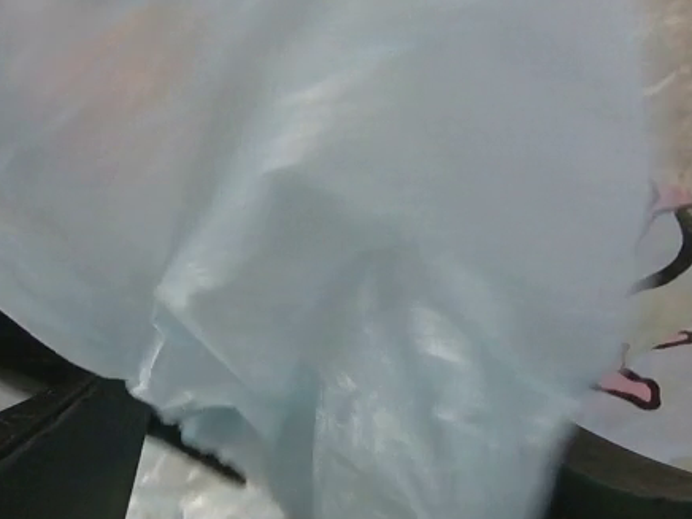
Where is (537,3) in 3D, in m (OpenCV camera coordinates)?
(0.086, -0.115, 0.290)

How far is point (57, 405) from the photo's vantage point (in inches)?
3.96

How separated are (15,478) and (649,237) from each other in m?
0.254

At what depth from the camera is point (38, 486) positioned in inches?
3.40

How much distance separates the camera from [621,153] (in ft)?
0.898

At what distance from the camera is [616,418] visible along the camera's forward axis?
245 millimetres

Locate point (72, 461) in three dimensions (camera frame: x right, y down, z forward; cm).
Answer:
(-4.5, 3.3, 9.8)

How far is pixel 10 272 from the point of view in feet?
0.455

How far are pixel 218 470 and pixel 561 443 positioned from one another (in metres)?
0.099

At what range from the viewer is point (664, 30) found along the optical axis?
0.908ft

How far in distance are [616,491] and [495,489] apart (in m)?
0.032

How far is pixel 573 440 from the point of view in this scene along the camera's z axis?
0.297 ft

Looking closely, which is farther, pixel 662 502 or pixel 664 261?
pixel 664 261

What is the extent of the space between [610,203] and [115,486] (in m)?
0.225

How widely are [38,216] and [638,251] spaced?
0.752 ft

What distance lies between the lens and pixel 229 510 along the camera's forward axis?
182mm

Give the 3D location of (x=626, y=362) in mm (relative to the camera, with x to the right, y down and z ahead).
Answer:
(112, 42, 255)

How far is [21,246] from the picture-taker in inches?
5.47

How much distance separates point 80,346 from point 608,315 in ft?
0.666

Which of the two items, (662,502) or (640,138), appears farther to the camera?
(640,138)
